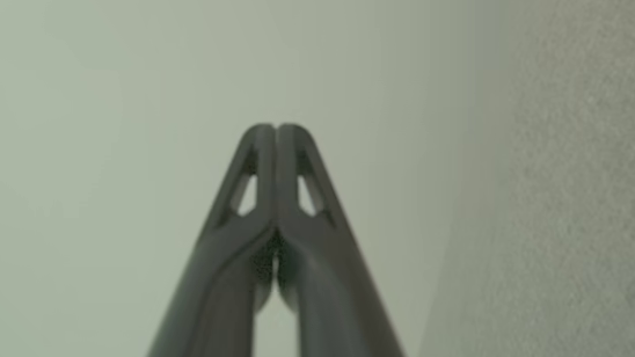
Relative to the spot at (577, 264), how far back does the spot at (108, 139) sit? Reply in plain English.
Roughly 56.5 centimeters farther from the camera.

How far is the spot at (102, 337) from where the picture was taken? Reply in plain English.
Close to 119.1 centimeters.

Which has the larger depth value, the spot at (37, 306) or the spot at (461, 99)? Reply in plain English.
It would be the spot at (37, 306).

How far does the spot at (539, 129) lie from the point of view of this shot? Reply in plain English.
It's about 33.8 centimeters away.

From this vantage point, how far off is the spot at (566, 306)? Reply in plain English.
Around 30.1 centimeters.

